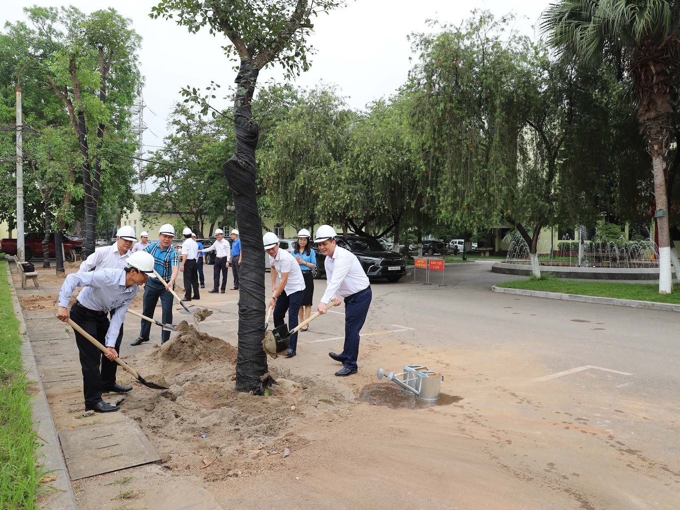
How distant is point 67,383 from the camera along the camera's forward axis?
5823 millimetres

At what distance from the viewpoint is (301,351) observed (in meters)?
7.71

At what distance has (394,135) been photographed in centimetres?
1967

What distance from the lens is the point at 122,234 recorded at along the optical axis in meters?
6.65

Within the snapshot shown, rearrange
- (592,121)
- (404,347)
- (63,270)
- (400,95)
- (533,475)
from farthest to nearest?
(400,95), (63,270), (592,121), (404,347), (533,475)

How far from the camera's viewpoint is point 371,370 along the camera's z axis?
258 inches

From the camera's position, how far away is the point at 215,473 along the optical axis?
3695 millimetres

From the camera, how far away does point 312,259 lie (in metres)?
9.33

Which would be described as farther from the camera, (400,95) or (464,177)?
(400,95)

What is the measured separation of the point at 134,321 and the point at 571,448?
903 cm

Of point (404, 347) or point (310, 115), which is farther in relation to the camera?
point (310, 115)

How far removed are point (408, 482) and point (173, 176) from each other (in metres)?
41.3

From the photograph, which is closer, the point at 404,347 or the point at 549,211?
the point at 404,347

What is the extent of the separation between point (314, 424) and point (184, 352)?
2.94m

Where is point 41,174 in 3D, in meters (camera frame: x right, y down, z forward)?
(-13.79, -3.72, 23.61)

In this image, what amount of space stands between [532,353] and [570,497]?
168 inches

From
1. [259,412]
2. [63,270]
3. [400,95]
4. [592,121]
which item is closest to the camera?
[259,412]

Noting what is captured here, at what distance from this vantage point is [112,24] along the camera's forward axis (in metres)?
16.1

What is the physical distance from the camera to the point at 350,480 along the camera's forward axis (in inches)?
140

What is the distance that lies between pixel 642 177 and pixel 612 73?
11.5ft

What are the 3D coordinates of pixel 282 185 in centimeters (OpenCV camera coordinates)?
(-251, -306, 2241)

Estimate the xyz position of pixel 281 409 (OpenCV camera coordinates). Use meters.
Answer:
(-0.56, 1.49, 4.87)

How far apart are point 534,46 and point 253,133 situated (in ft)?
44.5
